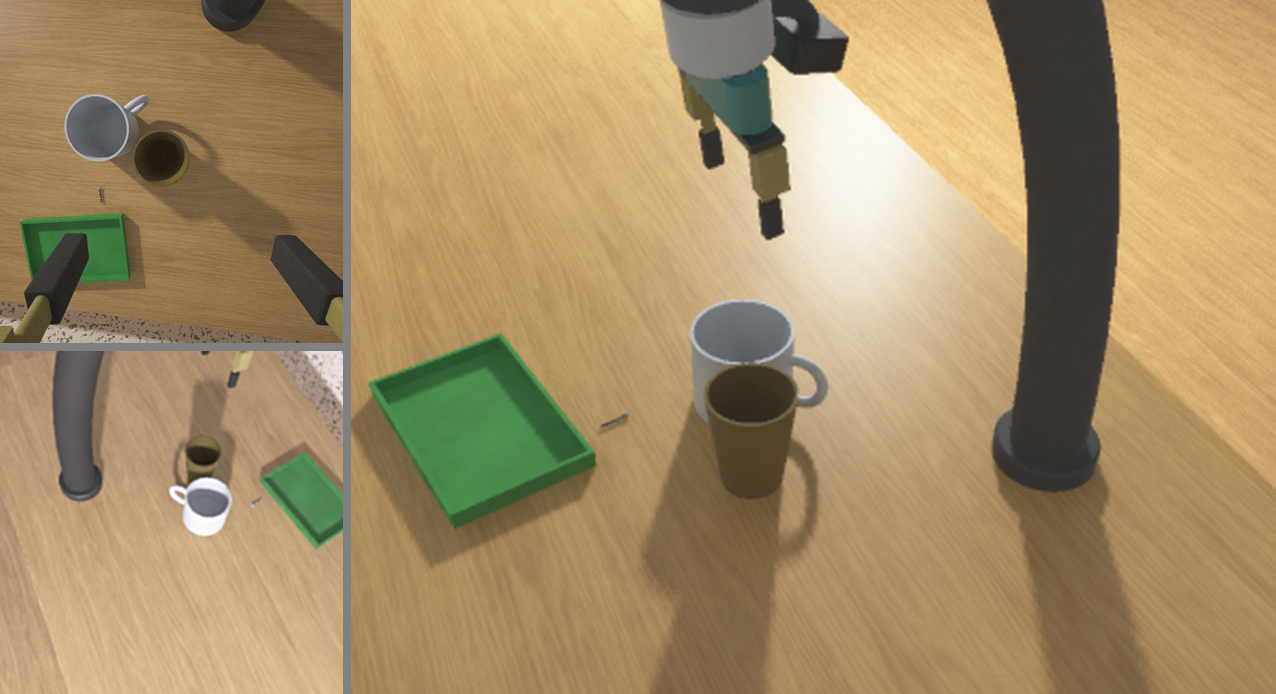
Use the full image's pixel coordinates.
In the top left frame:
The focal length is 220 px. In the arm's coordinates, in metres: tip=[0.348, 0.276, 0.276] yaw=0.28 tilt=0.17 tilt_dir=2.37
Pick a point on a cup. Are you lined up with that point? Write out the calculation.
Cup: pixel (161, 157)
Spot straight below the gripper: (177, 166)
Offset right in the image ≈ -0.028 m
Offset up in the image ≈ 0.009 m
Image right, in the arm's axes = (cos(yaw), sin(yaw)) = (cos(0.28), sin(0.28)) = (0.961, 0.276)
Image up, in the arm's axes = (-sin(yaw), cos(yaw)) = (-0.276, 0.961)
Move = offset right × image right + offset up × image up = -0.028 × (0.961, 0.276) + 0.009 × (-0.276, 0.961) = (-0.029, 0.001) m
Target = tip + move = (0.348, 0.276) + (-0.029, 0.001) = (0.319, 0.277) m
Length of the move = √((-0.029)² + 0.001²) = 0.029 m
Lined up (within 0.02 m)? 0.029 ≥ 0.02, so no
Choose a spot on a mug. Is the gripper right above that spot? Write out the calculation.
Mug: pixel (103, 126)
Spot straight below the gripper: (177, 166)
Offset right in the image ≈ -0.126 m
Offset up in the image ≈ 0.059 m
Image right, in the arm's axes = (cos(yaw), sin(yaw)) = (cos(0.28), sin(0.28)) = (0.961, 0.276)
Image up, in the arm's axes = (-sin(yaw), cos(yaw)) = (-0.276, 0.961)
Move = offset right × image right + offset up × image up = -0.126 × (0.961, 0.276) + 0.059 × (-0.276, 0.961) = (-0.137, 0.022) m
Target = tip + move = (0.348, 0.276) + (-0.137, 0.022) = (0.211, 0.298) m
Length of the move = √((-0.137)² + 0.022²) = 0.139 m
Lined up (within 0.02 m)? 0.139 ≥ 0.02, so no
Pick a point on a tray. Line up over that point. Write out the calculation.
Tray: pixel (100, 244)
Spot straight below the gripper: (177, 166)
Offset right in the image ≈ -0.136 m
Offset up in the image ≈ -0.153 m
Image right, in the arm's axes = (cos(yaw), sin(yaw)) = (cos(0.28), sin(0.28)) = (0.961, 0.276)
Image up, in the arm's axes = (-sin(yaw), cos(yaw)) = (-0.276, 0.961)
Move = offset right × image right + offset up × image up = -0.136 × (0.961, 0.276) + (-0.153) × (-0.276, 0.961) = (-0.088, -0.185) m
Target = tip + move = (0.348, 0.276) + (-0.088, -0.185) = (0.260, 0.091) m
Length of the move = √((-0.088)² + (-0.185)²) = 0.205 m
Already lined up (within 0.02 m)? 0.205 ≥ 0.02, so no
